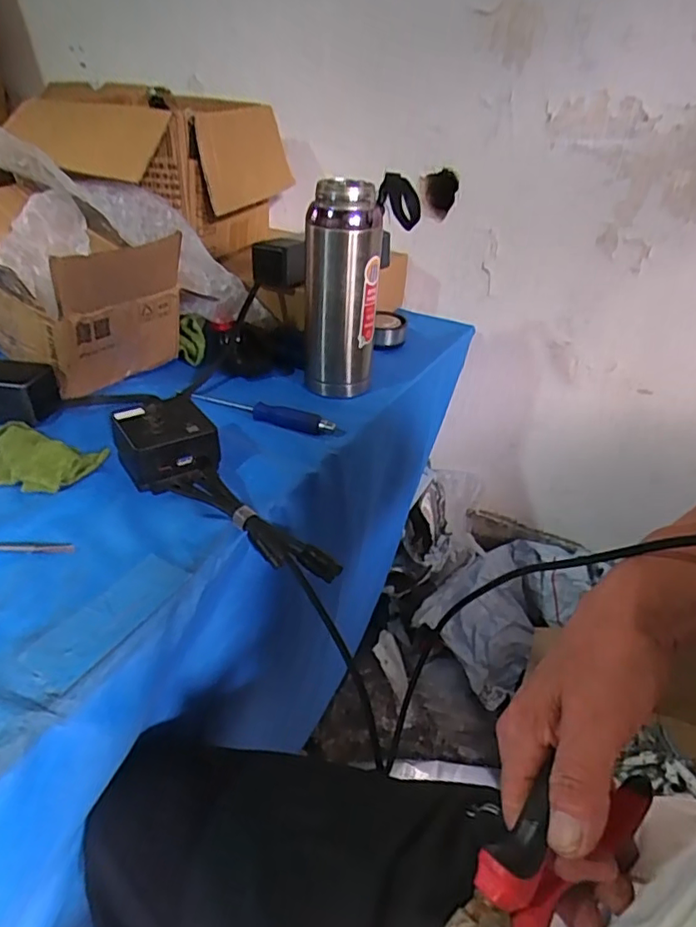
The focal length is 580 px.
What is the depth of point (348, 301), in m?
0.590
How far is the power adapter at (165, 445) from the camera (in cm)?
52.0
